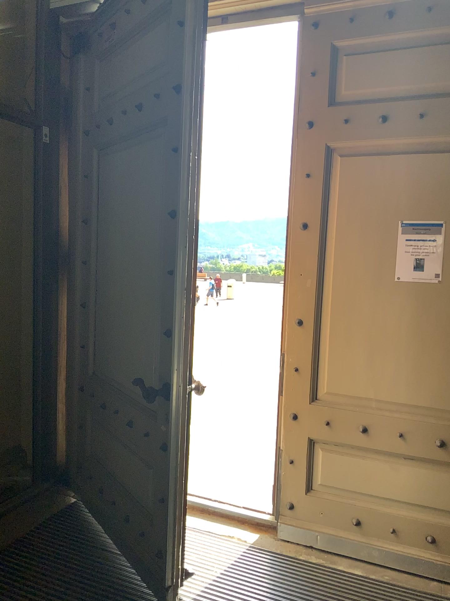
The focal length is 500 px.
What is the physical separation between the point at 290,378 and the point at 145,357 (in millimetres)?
814

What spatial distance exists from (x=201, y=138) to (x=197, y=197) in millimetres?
243

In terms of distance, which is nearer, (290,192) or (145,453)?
(145,453)

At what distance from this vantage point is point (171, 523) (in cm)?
230

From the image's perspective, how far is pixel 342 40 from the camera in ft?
8.35

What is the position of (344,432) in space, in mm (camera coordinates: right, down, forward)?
(638, 731, 2654)

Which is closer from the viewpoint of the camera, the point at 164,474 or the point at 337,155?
the point at 164,474

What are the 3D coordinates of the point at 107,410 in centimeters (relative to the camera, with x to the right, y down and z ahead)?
(-66, 67, 286)

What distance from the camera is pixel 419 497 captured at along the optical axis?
2521 millimetres

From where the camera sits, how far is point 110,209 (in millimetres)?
2809

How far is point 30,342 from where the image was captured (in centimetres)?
329

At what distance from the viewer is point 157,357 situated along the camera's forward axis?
2326 mm

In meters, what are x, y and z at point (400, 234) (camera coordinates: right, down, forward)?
(0.88, -0.29, 2.49)

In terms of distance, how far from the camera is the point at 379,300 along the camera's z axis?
2.55 metres

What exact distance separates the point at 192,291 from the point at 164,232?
0.30 metres

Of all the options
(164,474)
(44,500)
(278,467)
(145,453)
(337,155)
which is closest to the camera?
(164,474)

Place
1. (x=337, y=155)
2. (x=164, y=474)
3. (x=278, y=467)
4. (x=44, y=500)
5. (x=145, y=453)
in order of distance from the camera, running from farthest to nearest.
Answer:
(x=44, y=500), (x=278, y=467), (x=337, y=155), (x=145, y=453), (x=164, y=474)

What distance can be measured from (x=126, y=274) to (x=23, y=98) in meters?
1.41

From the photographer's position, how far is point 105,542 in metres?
2.69

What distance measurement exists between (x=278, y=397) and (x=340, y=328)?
0.50m

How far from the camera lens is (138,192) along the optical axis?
2.49m

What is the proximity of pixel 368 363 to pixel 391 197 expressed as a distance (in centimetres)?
85

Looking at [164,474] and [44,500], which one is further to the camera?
[44,500]
